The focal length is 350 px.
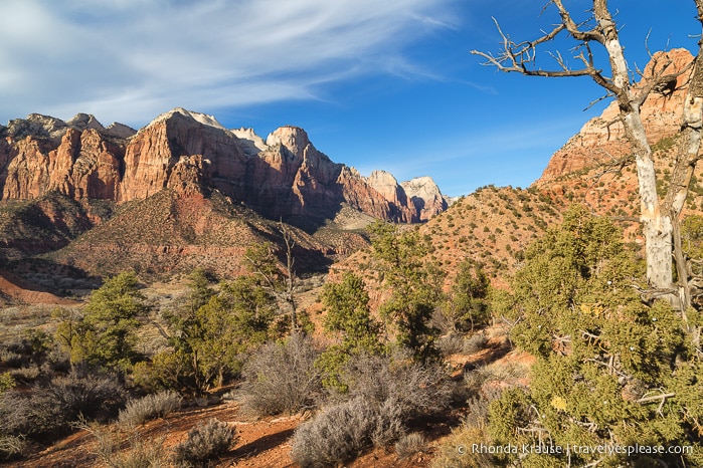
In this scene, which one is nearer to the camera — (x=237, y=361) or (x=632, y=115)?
(x=632, y=115)

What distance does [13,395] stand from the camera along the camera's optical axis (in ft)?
36.0

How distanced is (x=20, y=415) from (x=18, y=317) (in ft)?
161

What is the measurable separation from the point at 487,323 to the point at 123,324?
22.5 metres

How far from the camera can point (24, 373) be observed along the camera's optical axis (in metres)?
16.9

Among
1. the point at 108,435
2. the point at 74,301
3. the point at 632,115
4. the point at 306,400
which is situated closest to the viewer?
the point at 632,115

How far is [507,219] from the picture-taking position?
33156mm

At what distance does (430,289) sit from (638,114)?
311 inches

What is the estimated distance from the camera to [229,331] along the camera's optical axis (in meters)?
17.6

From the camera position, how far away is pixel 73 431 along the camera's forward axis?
35.9ft

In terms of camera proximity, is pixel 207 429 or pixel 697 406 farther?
pixel 207 429

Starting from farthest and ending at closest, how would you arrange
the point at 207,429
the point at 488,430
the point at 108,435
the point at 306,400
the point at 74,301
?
the point at 74,301 → the point at 306,400 → the point at 207,429 → the point at 108,435 → the point at 488,430

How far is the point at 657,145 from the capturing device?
36062 millimetres

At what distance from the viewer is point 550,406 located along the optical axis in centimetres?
363

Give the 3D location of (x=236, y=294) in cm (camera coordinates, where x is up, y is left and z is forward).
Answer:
(-323, 608, 1862)

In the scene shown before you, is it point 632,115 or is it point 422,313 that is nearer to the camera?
point 632,115

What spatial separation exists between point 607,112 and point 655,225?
71447 mm

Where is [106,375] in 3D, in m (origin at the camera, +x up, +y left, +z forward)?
(-6.11, 10.61, 15.18)

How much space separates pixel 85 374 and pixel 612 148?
60.0 meters

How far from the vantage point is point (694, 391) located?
2902 millimetres

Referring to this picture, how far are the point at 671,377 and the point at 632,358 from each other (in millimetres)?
400

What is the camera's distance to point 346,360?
912 centimetres

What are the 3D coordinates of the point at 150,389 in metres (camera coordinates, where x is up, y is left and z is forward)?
(-6.42, 8.31, 14.50)
